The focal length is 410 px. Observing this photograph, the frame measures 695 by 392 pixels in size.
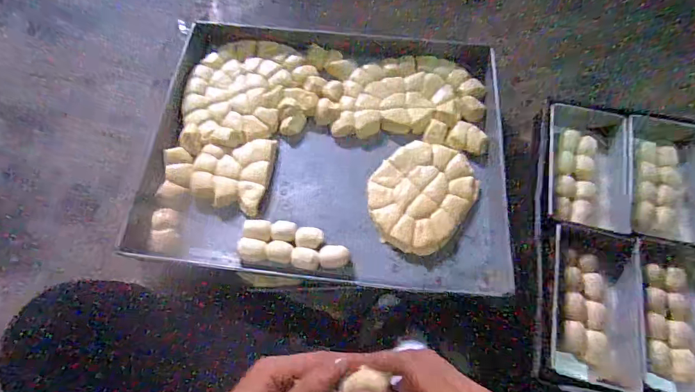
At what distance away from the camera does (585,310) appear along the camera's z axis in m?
0.596

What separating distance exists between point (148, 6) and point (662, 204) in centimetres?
96.9

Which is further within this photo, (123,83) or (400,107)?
(123,83)

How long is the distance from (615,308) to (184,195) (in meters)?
0.651

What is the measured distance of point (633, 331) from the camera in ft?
1.916

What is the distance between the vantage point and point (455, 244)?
60.6cm

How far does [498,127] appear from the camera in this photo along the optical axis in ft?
2.029

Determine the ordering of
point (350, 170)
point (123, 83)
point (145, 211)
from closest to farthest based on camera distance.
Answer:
1. point (145, 211)
2. point (350, 170)
3. point (123, 83)

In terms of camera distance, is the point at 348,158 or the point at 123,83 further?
the point at 123,83

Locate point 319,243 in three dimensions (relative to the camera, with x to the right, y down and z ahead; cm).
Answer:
(-4.1, 6.7, 57.5)

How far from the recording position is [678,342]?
1.922ft

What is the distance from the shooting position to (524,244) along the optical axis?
0.601 meters

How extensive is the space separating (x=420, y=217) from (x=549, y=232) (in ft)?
0.611

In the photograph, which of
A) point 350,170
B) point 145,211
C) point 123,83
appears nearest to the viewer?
point 145,211

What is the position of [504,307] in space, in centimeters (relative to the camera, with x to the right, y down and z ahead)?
(21.3, 15.2, 57.3)

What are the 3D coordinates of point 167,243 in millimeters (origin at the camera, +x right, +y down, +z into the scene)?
(-262, 69, 579)

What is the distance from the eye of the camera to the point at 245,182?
0.605 meters

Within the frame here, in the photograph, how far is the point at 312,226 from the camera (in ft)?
2.003

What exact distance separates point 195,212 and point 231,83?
8.77 inches

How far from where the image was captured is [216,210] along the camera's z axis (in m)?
0.600

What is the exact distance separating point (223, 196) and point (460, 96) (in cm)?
40.4

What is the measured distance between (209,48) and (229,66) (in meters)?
0.049

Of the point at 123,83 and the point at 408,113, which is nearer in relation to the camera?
the point at 408,113
